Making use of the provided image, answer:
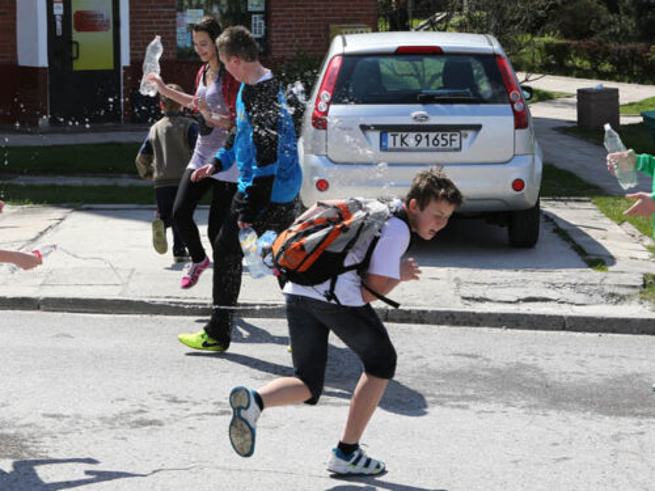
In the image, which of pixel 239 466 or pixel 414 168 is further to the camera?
pixel 414 168

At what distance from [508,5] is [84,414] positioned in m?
21.3

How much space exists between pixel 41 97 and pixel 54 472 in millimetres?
14939

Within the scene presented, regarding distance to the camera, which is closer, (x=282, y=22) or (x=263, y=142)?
(x=263, y=142)

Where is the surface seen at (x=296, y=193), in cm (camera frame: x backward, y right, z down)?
(-726, -17, -30)

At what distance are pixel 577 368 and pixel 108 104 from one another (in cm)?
1383

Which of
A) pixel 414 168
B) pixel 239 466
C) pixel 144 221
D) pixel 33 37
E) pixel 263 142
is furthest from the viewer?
pixel 33 37

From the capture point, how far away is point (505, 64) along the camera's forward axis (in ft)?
33.4

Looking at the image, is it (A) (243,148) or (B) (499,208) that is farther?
(B) (499,208)

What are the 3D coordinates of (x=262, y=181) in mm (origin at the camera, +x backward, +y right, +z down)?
(-7140, -361, -357)

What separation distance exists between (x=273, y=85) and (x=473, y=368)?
77.5 inches

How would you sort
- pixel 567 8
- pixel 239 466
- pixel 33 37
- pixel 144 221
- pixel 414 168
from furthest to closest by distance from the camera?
pixel 567 8 > pixel 33 37 > pixel 144 221 > pixel 414 168 > pixel 239 466

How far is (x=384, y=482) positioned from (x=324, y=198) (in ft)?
15.6

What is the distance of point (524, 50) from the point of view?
2888 cm

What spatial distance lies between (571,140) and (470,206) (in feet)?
31.1

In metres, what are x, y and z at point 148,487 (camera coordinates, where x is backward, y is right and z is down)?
(-5.21, -0.73, 0.99)

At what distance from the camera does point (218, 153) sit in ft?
24.9

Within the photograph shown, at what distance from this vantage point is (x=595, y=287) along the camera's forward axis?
29.7 feet

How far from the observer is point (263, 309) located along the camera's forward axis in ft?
28.4

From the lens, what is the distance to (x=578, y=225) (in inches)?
453

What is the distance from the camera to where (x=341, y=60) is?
1014 centimetres

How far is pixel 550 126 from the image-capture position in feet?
69.9

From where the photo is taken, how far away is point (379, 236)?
197 inches
